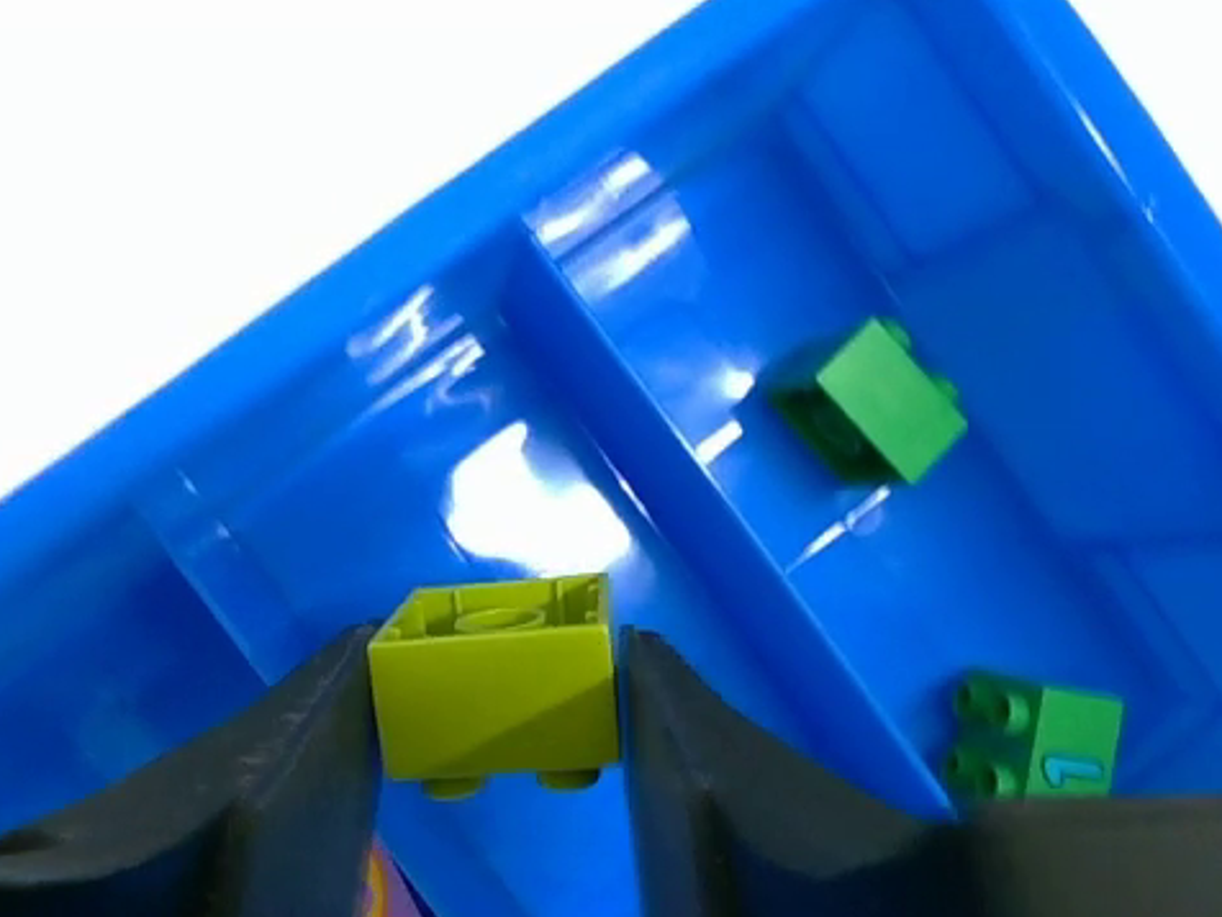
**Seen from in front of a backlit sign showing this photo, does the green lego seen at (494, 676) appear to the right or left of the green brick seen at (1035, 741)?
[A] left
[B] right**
A

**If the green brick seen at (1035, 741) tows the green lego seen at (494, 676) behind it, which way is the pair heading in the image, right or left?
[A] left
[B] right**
B

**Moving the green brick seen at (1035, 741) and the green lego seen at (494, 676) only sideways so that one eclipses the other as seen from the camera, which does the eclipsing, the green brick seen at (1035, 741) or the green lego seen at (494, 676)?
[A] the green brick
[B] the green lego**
B

